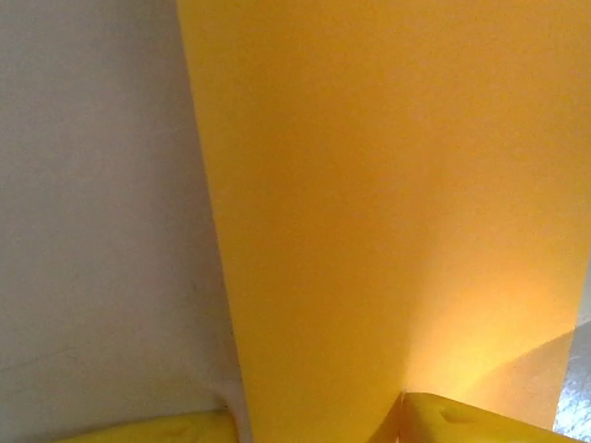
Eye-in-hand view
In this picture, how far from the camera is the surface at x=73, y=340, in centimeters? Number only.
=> 7.1
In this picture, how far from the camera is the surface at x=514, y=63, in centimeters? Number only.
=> 8.3
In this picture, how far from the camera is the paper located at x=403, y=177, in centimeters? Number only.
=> 8.1
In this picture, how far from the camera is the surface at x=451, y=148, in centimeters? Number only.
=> 8.4
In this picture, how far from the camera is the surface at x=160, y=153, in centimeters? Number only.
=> 6.6
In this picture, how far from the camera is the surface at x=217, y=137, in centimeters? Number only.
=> 6.7
